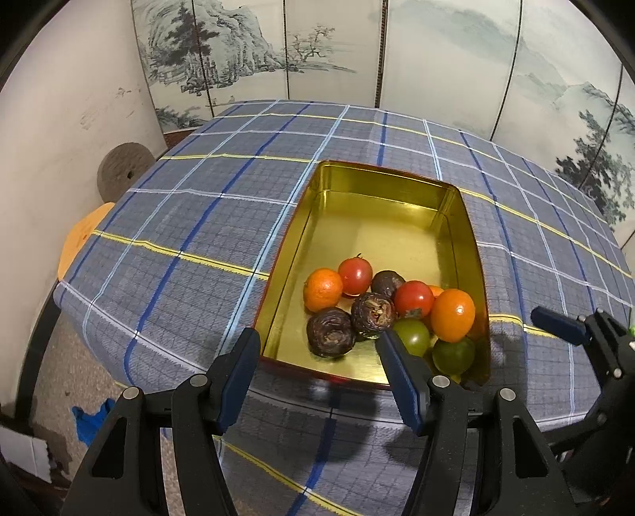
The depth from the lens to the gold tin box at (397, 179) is 10.7in.
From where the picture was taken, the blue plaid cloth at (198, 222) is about 11.2in away.
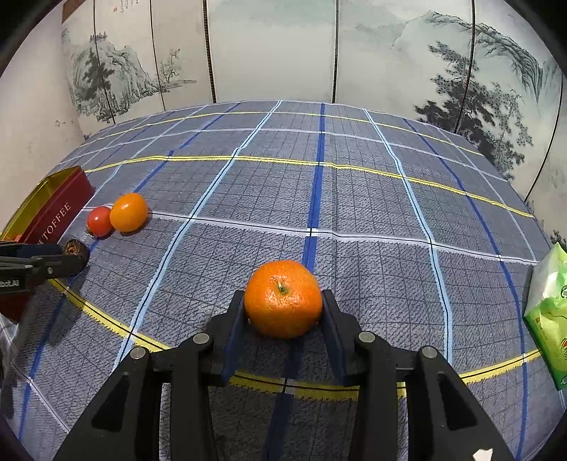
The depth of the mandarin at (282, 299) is 3.7in.
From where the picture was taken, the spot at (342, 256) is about 5.8in away.
